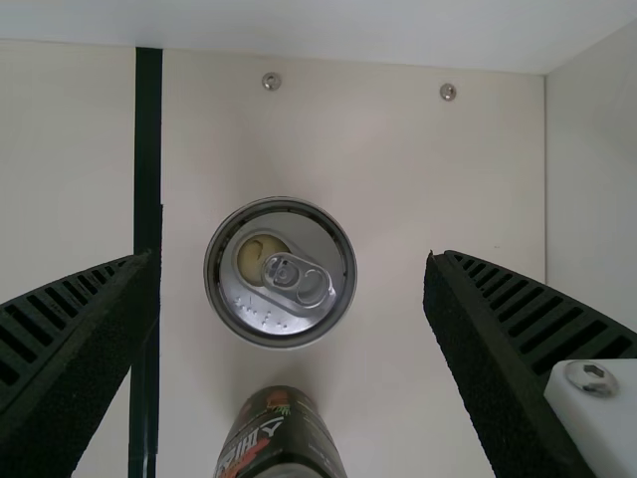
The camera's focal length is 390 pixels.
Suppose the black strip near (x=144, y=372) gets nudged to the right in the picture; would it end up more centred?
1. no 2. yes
2
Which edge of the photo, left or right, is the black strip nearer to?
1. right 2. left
2
